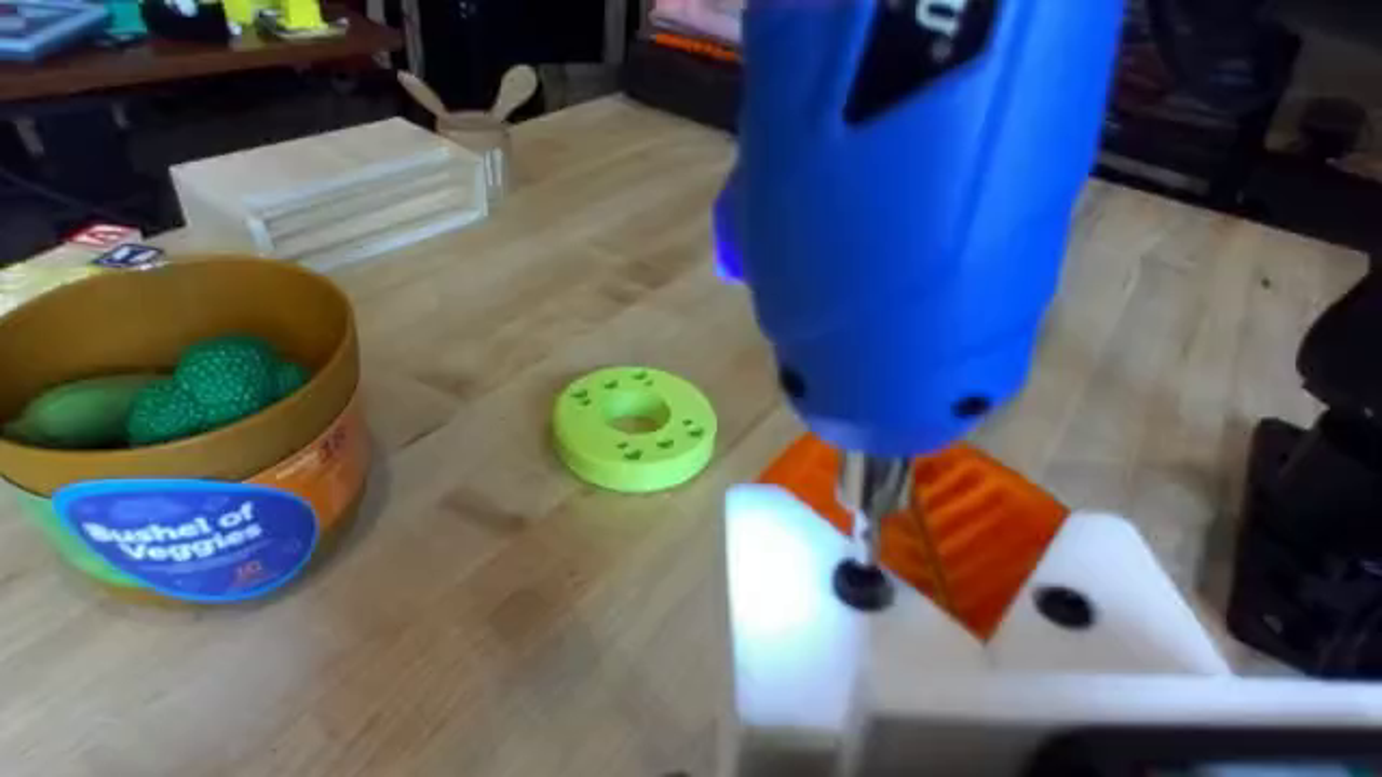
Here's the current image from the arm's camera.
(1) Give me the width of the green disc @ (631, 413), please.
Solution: 0.085 m, roughly.
